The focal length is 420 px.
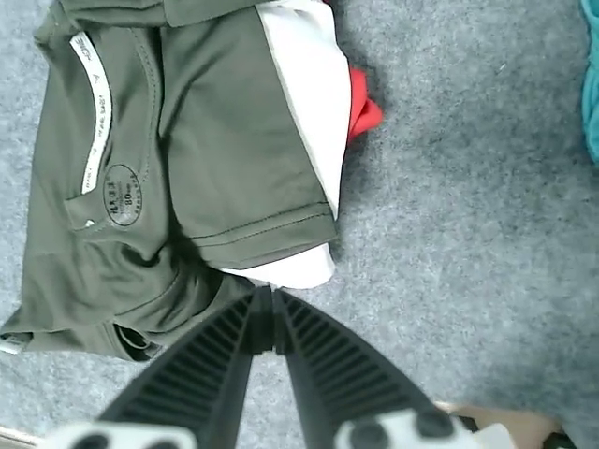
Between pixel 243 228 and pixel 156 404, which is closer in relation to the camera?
pixel 156 404

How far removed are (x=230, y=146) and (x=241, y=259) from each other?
4.9 centimetres

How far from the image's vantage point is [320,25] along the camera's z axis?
187mm

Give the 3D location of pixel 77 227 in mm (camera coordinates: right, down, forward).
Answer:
(-100, 3, 201)

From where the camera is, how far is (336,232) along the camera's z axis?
7.26 inches

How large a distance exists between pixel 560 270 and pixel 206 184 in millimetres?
170

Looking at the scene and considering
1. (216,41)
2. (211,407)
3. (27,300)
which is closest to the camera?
(211,407)

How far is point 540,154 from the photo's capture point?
0.652 feet

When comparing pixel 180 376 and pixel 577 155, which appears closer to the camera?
pixel 180 376

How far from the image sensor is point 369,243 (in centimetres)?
21.4

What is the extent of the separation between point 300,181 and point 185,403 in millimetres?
108

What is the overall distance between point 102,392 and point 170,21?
0.23m

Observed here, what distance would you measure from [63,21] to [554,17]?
22.3 centimetres

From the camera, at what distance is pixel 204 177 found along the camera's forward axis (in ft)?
0.59

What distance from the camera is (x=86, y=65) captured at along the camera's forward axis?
0.20 metres

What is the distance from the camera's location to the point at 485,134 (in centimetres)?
20.1

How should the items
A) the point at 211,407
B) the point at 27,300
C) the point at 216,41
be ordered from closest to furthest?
the point at 211,407 → the point at 216,41 → the point at 27,300

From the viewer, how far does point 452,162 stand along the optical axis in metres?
0.20

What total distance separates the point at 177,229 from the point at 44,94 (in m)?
0.13

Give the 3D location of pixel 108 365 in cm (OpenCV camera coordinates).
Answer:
(-11.5, 9.1, 27.0)

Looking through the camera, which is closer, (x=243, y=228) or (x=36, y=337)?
(x=243, y=228)

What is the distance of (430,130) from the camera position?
204mm

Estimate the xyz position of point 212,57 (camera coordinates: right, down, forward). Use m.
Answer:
(-0.032, -0.067, 0.175)
